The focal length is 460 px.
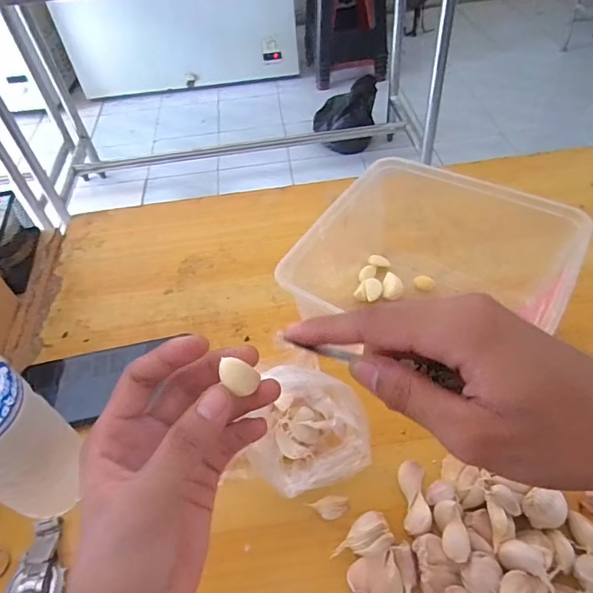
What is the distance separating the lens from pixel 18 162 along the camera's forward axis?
4.733 feet

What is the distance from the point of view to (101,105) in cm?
234.1

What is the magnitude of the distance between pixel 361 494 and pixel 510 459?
0.19 meters

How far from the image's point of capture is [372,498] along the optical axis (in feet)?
1.14

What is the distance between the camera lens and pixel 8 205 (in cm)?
49.4

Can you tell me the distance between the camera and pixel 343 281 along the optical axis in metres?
0.48

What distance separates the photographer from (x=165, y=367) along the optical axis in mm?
235

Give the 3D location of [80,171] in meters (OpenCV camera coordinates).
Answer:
(-0.845, -0.489, 1.787)

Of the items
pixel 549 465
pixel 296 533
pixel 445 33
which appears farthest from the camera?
pixel 445 33

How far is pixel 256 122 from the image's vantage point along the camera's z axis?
7.040ft

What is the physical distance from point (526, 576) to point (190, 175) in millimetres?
1844

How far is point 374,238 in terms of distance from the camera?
0.49m

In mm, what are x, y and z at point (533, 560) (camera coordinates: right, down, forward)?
(148, 164, 284)

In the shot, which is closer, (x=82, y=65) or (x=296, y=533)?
(x=296, y=533)

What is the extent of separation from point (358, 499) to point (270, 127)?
6.477 ft

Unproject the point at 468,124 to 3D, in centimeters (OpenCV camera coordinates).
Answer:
(77.5, -77.8, 206.3)

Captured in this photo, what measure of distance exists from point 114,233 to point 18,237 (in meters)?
0.10

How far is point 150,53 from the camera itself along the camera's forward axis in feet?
7.38

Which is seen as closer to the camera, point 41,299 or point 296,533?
point 296,533

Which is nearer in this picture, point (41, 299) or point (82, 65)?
point (41, 299)

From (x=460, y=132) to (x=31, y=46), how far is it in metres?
1.70

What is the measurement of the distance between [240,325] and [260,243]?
0.12 m

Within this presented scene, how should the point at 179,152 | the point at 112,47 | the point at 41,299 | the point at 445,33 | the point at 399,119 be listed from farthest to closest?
the point at 112,47, the point at 179,152, the point at 399,119, the point at 445,33, the point at 41,299
